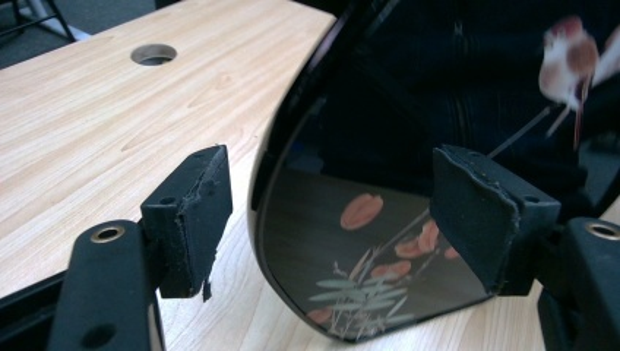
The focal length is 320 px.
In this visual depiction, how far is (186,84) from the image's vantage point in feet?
1.091

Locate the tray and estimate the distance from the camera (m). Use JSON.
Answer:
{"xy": [380, 220], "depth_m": 0.115}

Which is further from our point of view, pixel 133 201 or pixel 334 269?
pixel 133 201

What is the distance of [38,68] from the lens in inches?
12.75

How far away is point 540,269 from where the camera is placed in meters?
0.069

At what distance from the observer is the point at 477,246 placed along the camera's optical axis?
0.266 feet

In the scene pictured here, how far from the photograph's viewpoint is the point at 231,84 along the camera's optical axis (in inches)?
13.44

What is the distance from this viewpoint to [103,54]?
35.2 cm

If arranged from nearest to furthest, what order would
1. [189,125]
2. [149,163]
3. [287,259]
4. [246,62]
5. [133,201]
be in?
[287,259]
[133,201]
[149,163]
[189,125]
[246,62]

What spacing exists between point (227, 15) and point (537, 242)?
1.581 feet

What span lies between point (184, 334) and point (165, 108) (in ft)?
0.685

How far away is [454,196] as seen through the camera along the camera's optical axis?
0.089 metres

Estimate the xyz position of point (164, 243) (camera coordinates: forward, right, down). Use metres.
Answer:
(0.071, -0.032, 0.015)

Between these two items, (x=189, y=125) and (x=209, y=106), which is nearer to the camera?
(x=189, y=125)

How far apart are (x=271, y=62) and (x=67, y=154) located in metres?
0.229

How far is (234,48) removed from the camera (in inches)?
15.41

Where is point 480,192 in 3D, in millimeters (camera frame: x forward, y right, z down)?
(79, 43, 4)

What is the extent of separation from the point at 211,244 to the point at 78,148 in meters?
0.245
